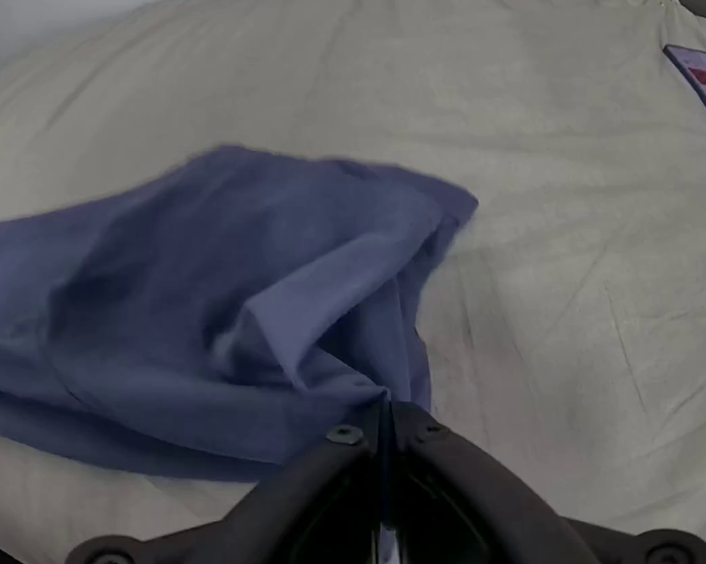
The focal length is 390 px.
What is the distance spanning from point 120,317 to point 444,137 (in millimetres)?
229

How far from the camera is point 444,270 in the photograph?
0.196 metres

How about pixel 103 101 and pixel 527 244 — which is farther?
pixel 103 101

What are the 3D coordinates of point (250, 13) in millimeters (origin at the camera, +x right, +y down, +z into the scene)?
(-166, -399, 480)

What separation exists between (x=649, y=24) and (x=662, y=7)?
0.092 metres

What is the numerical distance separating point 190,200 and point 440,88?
217 millimetres

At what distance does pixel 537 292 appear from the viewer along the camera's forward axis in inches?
7.09

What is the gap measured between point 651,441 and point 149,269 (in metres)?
0.253

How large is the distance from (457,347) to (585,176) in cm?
14.6

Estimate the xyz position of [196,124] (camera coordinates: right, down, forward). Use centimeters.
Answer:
(-14.1, -13.5, 30.7)

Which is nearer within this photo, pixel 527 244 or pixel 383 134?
pixel 527 244

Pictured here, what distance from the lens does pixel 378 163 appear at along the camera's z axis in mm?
240

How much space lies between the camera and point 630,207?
194 millimetres

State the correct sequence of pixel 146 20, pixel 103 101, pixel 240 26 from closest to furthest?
pixel 103 101 < pixel 240 26 < pixel 146 20

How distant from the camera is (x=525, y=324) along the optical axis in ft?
0.567

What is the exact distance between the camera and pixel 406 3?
41.7cm

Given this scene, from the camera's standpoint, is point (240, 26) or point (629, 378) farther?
point (240, 26)

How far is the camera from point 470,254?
198mm

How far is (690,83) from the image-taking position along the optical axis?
25.1 centimetres

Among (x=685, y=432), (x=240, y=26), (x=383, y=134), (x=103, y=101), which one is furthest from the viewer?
(x=240, y=26)

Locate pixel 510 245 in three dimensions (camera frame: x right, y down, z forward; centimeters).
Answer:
(8.5, -1.8, 19.6)

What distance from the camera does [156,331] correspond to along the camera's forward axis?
170mm

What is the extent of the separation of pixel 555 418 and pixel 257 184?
17.8cm
